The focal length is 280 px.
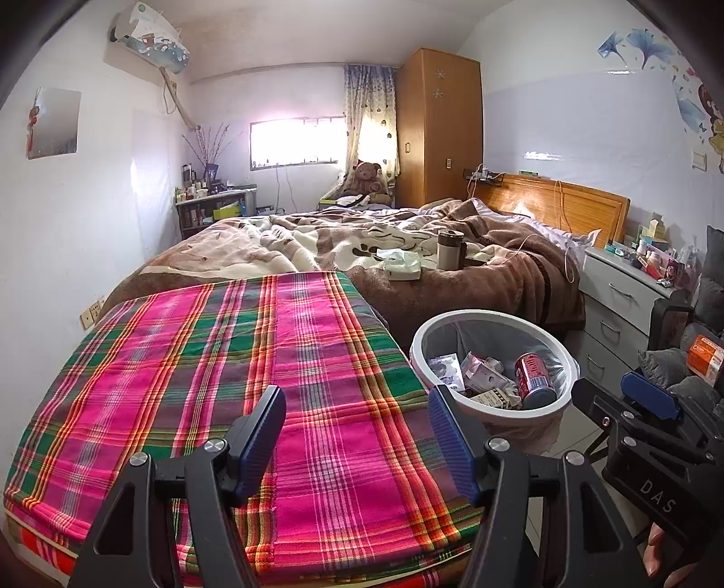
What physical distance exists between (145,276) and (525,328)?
3.190ft

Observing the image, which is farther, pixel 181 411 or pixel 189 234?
pixel 189 234

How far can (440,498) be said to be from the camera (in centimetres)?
17.4

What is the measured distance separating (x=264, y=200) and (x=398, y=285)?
2.352 m

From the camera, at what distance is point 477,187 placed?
1.839 m

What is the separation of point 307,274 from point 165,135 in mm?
2337

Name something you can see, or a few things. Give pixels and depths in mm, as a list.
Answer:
- plaid cloth (272, 362): 332 mm

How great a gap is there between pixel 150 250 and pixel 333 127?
2.030m

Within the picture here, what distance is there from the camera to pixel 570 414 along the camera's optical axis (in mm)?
793

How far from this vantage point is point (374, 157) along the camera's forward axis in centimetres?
243.4

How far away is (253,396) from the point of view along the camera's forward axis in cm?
27.9

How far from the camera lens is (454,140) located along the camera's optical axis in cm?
182.7

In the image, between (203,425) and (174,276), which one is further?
(174,276)

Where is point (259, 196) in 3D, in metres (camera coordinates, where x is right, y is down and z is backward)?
(-0.999, -1.230, -2.496)

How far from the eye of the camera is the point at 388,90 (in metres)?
2.085

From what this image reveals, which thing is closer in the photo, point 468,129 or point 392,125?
point 468,129

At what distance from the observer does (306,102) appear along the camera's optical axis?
2.118m

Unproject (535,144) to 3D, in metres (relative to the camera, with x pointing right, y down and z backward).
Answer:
(1.173, -1.156, -1.302)
